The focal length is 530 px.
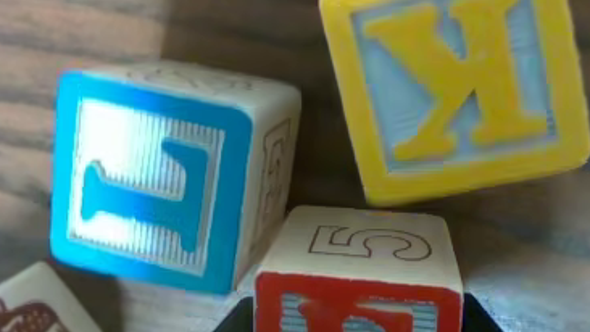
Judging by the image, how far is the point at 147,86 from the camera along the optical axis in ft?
0.254

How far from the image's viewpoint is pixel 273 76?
102 millimetres

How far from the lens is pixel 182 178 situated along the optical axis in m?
0.078

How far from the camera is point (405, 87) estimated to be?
2.61 inches

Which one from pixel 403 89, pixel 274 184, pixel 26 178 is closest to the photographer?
pixel 403 89

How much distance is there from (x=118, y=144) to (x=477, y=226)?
66 millimetres

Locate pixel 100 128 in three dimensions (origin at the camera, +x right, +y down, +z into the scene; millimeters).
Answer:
(-28, -6, 79)

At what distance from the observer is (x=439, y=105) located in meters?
0.066

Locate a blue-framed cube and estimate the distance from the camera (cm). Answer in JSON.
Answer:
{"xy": [155, 174], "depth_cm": 7.9}

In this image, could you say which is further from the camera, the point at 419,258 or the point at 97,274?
the point at 97,274

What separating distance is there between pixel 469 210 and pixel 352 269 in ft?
0.115

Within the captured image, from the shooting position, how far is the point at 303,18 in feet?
0.320

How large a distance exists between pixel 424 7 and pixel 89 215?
58 mm

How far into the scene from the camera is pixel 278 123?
3.40 inches

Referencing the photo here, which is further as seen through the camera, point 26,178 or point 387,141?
point 26,178

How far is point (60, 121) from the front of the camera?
0.081 metres

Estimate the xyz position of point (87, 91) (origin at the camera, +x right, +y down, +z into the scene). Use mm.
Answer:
(-30, -11, 79)

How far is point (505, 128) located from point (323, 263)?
0.106 feet
